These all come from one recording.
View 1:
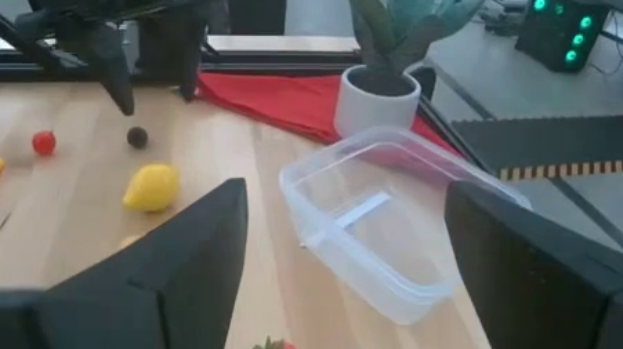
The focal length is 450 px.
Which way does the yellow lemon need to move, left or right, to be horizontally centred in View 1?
right

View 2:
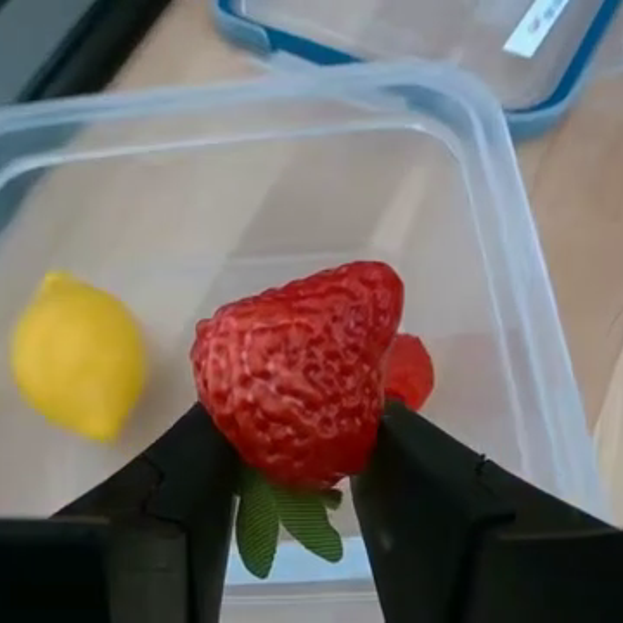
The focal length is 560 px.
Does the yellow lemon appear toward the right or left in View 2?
left

